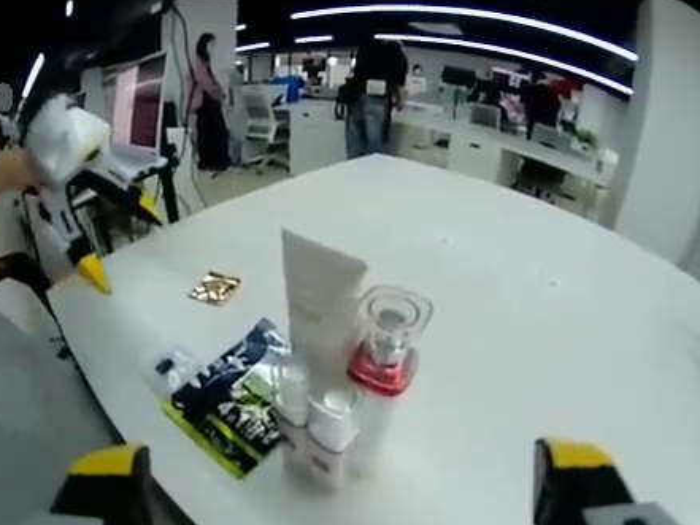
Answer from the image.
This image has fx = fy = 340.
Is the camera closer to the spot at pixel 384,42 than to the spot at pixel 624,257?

Nope

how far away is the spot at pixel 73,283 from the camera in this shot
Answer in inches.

17.4 inches

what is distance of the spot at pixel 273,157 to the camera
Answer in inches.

138.5 inches

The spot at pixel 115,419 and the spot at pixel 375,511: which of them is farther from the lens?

The spot at pixel 115,419

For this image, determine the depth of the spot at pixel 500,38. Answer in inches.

161.5 inches

